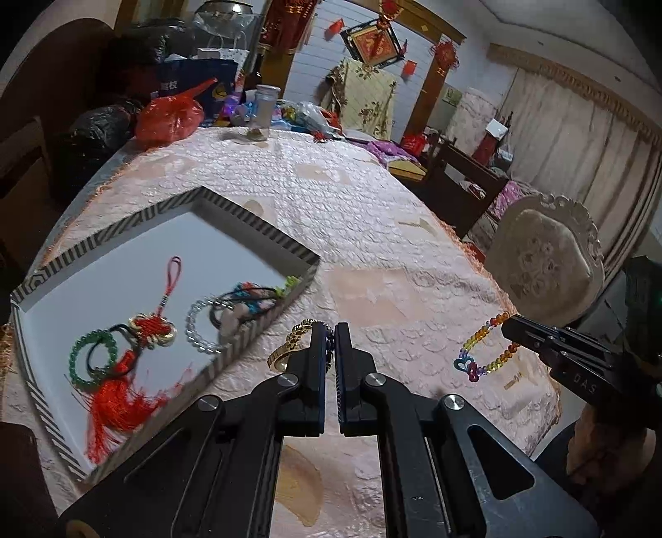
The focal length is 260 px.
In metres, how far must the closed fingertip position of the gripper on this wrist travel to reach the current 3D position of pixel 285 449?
0.120

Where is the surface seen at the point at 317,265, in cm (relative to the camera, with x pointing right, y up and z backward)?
(-1.1, 0.6, -29.2)

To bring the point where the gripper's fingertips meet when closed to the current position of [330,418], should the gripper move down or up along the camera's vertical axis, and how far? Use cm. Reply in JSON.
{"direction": "down", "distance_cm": 9.5}

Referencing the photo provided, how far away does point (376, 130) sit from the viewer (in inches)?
112.16

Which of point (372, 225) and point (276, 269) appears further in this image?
point (372, 225)

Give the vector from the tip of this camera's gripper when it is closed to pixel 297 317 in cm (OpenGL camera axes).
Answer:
(-3.2, -1.6, -14.1)

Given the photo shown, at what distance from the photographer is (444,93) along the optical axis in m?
2.825

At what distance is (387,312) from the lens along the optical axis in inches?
12.34

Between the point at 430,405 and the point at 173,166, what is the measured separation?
58.5cm

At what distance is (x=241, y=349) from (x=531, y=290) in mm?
938

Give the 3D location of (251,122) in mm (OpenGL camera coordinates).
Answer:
(-236, 464, -676)

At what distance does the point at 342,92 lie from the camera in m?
2.393

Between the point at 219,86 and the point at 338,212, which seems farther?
the point at 219,86

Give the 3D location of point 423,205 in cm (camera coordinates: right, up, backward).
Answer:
(25.8, 17.6, -63.9)

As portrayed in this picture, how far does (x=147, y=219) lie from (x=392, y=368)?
1.188ft

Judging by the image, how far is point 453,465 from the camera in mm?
44

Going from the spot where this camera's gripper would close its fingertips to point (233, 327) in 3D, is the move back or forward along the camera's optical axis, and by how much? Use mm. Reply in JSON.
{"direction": "forward", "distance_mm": 87}

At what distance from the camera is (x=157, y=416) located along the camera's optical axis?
129 millimetres

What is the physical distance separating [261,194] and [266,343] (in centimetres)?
30.4

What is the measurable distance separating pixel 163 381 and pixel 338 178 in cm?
55.9

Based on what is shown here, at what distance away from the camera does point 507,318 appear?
18.3cm

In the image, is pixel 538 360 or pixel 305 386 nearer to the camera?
pixel 305 386

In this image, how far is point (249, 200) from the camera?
419 mm

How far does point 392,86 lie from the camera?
2.502 metres

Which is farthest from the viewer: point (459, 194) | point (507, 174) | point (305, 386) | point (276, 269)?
point (507, 174)

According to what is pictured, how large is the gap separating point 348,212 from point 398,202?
0.612 ft

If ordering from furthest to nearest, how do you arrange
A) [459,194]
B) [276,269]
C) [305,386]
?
[459,194], [276,269], [305,386]
